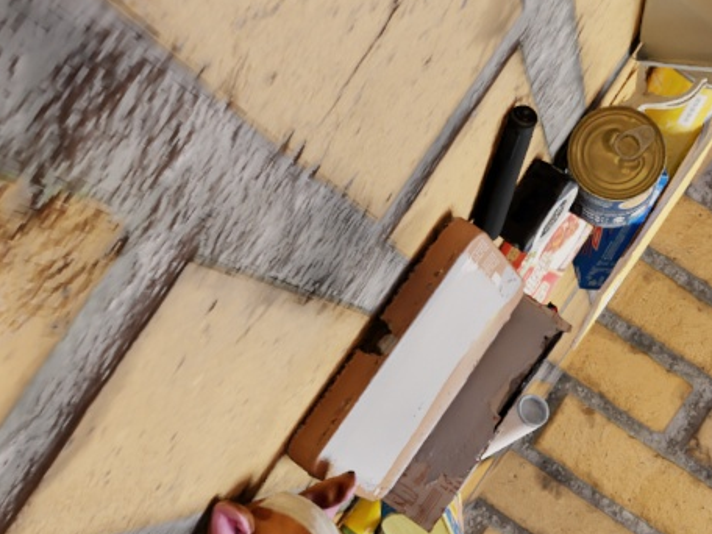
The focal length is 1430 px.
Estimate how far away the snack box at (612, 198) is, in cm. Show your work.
Edge pixels: (589, 112), (599, 289)
Actual size ~ 15.9 cm
Size in the image = sqrt((599 - 589)**2 + (289 - 112)**2) = 177 px
Depth = focal length * actual size / size in the image = 1430 * 15.9 / 177 = 128.5 cm
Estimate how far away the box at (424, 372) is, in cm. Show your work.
Edge pixels: (488, 235), (316, 478)
Actual size ~ 19.8 cm
Size in the image = sqrt((488 - 316)**2 + (478 - 235)**2) = 298 px
Depth = focal length * actual size / size in the image = 1430 * 19.8 / 298 = 95.0 cm
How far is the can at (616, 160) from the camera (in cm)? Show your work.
Edge pixels: (614, 106), (614, 228)
Actual size ~ 9.8 cm
Size in the image = 228 - 106 = 122 px
Depth = focal length * actual size / size in the image = 1430 * 9.8 / 122 = 114.9 cm
